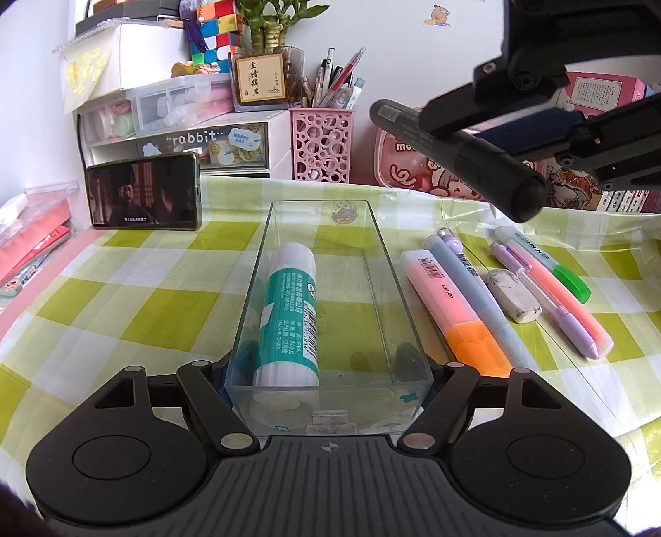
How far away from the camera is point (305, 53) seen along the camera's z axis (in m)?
0.323

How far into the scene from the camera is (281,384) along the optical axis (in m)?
0.114

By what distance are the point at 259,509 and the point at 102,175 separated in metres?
0.360

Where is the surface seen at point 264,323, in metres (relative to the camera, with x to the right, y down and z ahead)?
(-0.031, 0.021, 0.145)

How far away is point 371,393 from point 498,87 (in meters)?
0.107

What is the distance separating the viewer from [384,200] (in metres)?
0.290

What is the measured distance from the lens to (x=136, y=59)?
19.0cm

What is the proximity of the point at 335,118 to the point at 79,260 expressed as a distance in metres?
0.319

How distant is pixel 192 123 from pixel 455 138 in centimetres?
25.5

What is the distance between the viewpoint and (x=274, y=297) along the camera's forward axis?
0.158 m

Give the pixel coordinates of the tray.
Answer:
[331,388]

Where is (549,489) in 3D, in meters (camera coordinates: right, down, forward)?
(0.043, 0.041, 0.037)

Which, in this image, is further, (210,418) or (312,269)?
(312,269)

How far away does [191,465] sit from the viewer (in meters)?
0.050

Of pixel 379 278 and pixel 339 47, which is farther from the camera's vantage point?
pixel 339 47

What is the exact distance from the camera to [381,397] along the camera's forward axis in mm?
98

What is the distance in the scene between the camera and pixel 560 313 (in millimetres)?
177

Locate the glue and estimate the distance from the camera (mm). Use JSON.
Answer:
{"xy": [289, 314], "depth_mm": 146}

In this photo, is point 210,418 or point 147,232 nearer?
point 210,418
